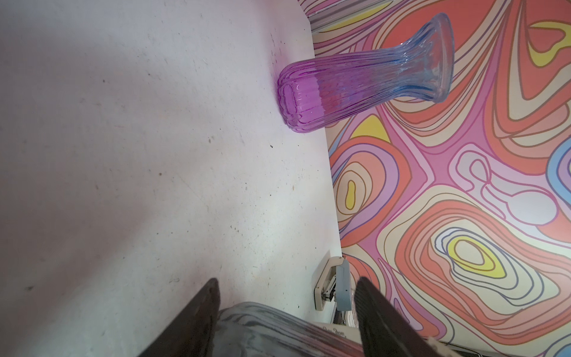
Measured from the camera, the empty purple vase at 357,80 is 282mm away.
The range from the camera to pixel 203,22 is 183mm.
The range from the camera to pixel 406,324 is 66mm.
Pixel 398,177 is farther from the camera than pixel 50,257 by 517mm.
